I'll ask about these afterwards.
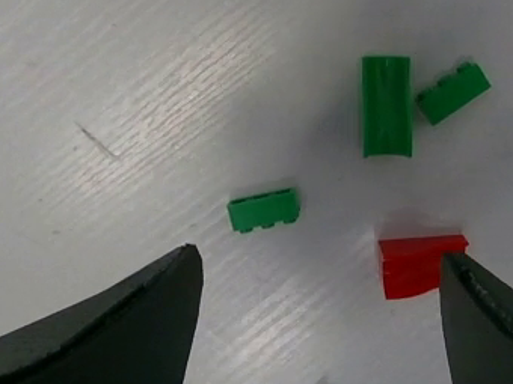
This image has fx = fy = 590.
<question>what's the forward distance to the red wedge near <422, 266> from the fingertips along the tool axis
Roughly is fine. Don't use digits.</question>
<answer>Three centimetres</answer>
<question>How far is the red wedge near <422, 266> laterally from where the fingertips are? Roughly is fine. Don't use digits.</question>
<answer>Three centimetres right</answer>
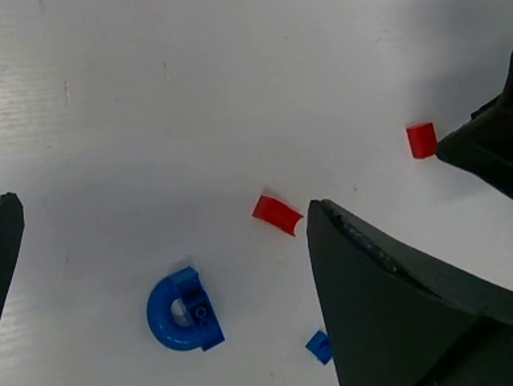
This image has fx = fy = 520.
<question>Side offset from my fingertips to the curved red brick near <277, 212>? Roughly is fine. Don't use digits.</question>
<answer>Seven centimetres right</answer>
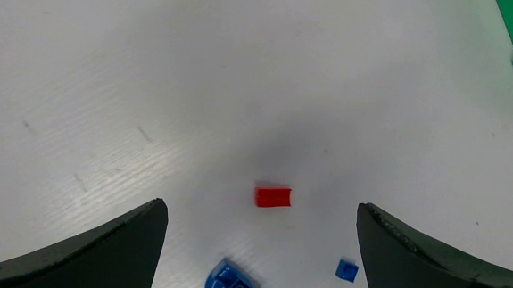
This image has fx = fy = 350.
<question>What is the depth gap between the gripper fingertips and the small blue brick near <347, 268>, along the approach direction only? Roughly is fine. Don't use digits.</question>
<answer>Five centimetres</answer>
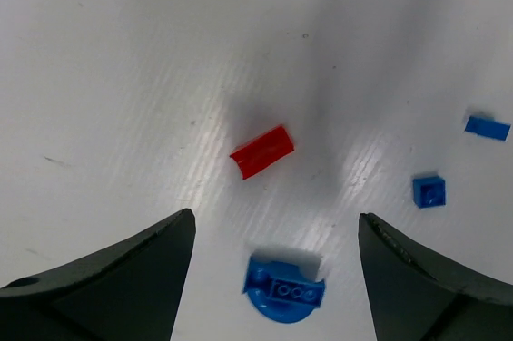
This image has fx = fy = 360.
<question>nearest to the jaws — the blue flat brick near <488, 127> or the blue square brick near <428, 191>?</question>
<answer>The blue square brick</answer>
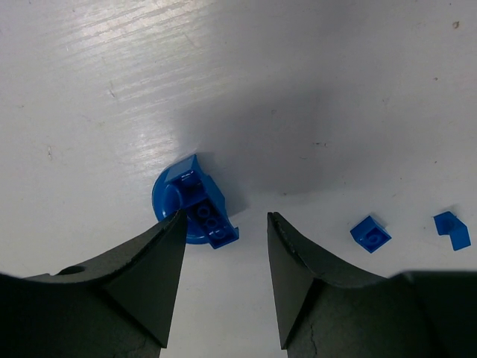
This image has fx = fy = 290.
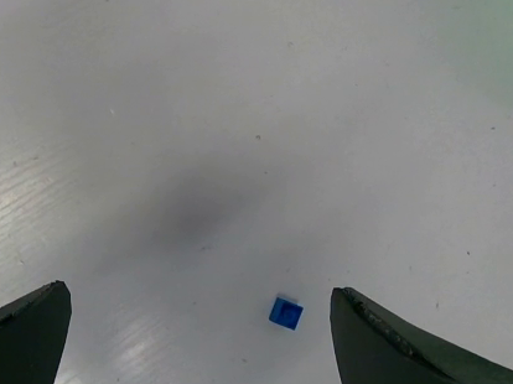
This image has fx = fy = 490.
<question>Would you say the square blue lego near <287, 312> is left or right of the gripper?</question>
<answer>Right</answer>
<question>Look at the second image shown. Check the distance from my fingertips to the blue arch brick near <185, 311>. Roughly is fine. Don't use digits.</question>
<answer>Nineteen centimetres</answer>
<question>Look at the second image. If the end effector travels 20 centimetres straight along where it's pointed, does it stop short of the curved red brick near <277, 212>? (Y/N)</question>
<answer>N</answer>
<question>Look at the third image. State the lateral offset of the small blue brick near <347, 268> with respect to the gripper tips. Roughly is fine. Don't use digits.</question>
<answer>Seven centimetres right</answer>
